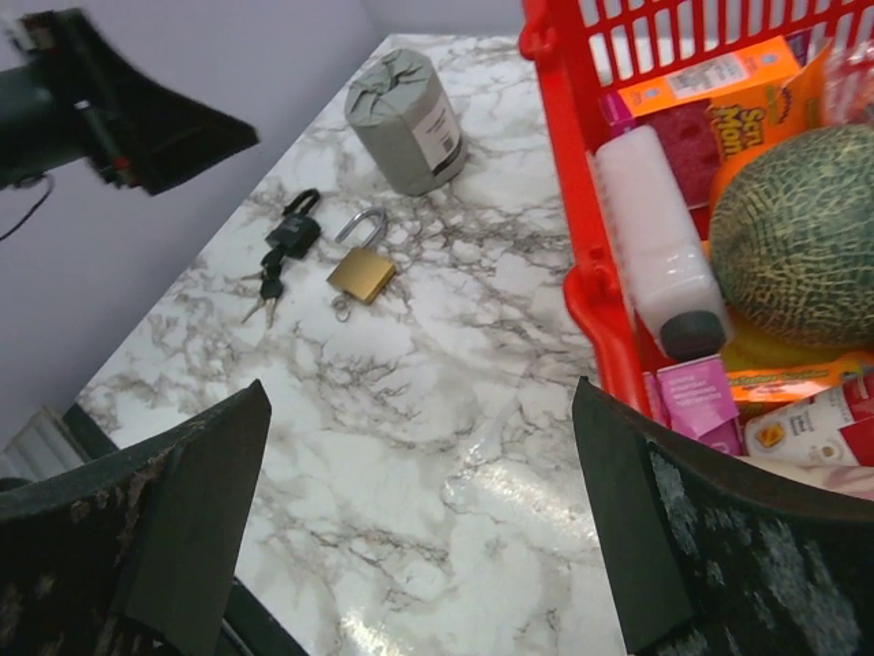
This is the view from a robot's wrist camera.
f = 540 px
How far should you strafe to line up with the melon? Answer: 17.8 centimetres right
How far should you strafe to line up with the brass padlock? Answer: 7.4 centimetres left
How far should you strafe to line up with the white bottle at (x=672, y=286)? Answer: 14.2 centimetres right
